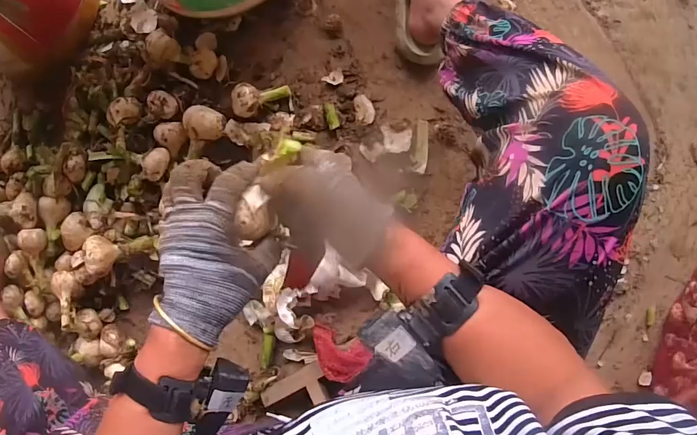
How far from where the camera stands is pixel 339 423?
0.969 feet

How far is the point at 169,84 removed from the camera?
0.63m

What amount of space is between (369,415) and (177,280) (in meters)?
0.18

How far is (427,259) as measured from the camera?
332 millimetres

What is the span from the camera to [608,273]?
0.992 feet

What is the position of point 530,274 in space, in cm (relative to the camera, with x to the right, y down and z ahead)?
(14.7, 4.4, 32.9)

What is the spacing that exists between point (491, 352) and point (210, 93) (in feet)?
1.79

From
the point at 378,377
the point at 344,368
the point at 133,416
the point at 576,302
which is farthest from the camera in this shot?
the point at 344,368

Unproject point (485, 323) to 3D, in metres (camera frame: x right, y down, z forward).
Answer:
(0.103, 0.077, 0.307)

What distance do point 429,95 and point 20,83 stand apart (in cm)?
73.9

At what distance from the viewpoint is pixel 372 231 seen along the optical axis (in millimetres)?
330

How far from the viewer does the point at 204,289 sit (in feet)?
1.01

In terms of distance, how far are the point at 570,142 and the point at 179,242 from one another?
30.1cm

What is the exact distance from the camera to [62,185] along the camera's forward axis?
59.5 cm

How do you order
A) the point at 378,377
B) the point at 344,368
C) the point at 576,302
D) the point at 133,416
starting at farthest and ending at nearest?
1. the point at 344,368
2. the point at 378,377
3. the point at 576,302
4. the point at 133,416

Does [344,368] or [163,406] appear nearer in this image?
[163,406]

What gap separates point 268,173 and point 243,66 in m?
0.36

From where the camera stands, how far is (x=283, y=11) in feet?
2.10

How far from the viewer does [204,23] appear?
0.64 meters

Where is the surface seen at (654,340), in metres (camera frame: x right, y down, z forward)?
(0.643, 0.240, 0.719)

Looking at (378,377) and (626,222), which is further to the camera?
(378,377)

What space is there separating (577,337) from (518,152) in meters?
0.16
